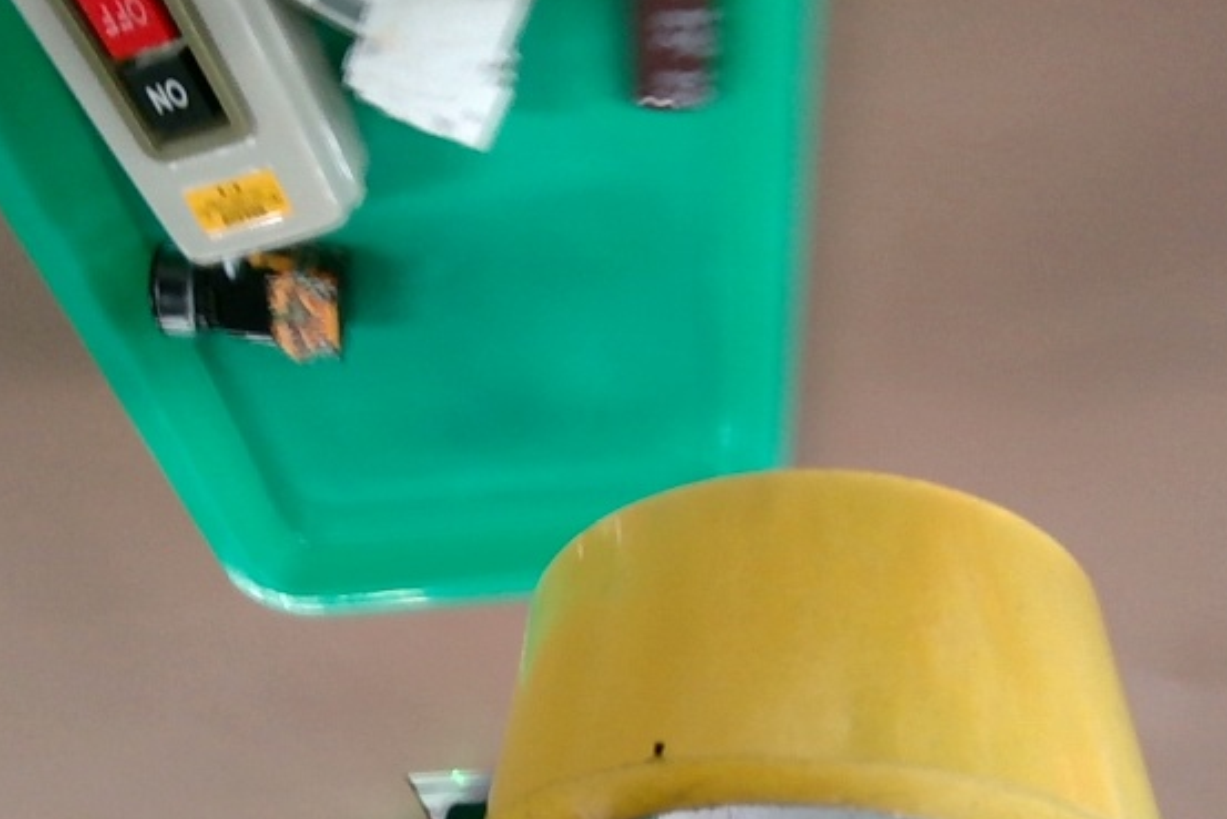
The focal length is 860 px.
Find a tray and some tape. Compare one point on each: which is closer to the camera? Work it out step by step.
Tray: at (577, 311), depth ~ 34.3 cm
Tape: at (835, 689), depth ~ 10.8 cm
Compare the depths: 10.8 < 34.3
Closer to the camera: tape
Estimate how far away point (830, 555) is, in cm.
12.1
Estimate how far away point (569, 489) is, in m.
0.412
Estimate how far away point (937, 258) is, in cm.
32.9
